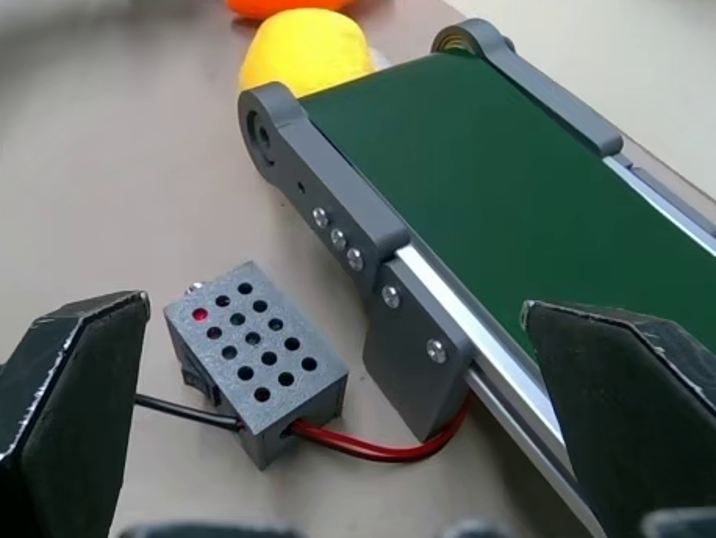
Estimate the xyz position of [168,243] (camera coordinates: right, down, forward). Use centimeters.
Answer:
(-8.5, -1.2, 26.9)

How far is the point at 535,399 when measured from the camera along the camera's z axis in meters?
0.169

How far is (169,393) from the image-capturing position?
0.224 meters

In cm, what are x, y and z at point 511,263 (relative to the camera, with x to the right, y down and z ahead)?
(4.7, -0.2, 19.5)

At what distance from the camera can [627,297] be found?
0.632 ft

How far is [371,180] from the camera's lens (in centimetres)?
21.3

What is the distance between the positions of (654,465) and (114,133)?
30.1 centimetres

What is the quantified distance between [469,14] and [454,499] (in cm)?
31.1

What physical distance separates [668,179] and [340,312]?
0.188m

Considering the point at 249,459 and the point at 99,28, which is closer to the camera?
the point at 249,459

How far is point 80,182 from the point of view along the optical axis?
288 millimetres

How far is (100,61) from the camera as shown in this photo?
0.348m

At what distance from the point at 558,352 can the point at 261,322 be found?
13.6 centimetres

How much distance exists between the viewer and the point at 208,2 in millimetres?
395

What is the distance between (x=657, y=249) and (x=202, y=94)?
24.2 cm

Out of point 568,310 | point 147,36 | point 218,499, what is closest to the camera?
point 568,310

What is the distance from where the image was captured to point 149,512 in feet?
0.649

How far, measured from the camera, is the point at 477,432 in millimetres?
233

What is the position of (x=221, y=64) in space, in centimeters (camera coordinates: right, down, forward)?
(-8.0, -11.9, 35.7)

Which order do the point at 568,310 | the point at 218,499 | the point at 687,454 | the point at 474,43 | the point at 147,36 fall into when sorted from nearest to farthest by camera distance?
1. the point at 687,454
2. the point at 568,310
3. the point at 218,499
4. the point at 474,43
5. the point at 147,36

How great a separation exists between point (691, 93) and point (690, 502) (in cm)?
36.7

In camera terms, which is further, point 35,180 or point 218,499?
point 35,180

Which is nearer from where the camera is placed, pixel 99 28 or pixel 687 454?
pixel 687 454
